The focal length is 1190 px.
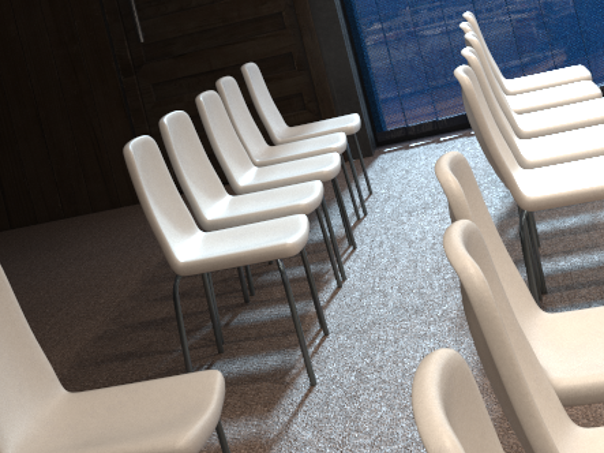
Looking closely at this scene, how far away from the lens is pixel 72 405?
2979 millimetres

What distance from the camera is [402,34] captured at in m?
8.14

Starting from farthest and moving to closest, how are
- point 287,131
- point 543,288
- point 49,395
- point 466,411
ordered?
point 287,131, point 543,288, point 49,395, point 466,411

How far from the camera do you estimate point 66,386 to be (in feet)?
15.6

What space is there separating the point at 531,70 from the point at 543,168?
388 cm

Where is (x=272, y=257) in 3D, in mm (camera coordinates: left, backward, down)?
(104, -4119, 99)

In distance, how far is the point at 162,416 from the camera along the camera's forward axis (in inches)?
111

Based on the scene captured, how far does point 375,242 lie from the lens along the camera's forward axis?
19.2 feet

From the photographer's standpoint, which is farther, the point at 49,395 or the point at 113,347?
the point at 113,347

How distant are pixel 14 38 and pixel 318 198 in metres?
4.16

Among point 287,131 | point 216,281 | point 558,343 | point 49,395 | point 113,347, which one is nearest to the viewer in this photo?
point 558,343

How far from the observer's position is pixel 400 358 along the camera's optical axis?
4.25 m

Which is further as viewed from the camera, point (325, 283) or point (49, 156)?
point (49, 156)

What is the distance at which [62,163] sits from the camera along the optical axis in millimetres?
8429

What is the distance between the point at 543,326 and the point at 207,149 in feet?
18.6

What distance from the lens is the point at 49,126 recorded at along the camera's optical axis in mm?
8379

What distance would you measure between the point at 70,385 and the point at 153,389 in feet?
6.16

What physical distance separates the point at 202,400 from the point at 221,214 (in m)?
2.14

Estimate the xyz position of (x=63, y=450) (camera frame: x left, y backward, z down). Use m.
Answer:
(0.52, -2.69, 0.48)

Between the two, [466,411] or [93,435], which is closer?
[466,411]

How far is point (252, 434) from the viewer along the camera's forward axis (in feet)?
12.7

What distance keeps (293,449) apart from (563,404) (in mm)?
1368

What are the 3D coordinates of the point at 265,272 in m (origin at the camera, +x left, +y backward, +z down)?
(0.18, -5.78, 0.21)
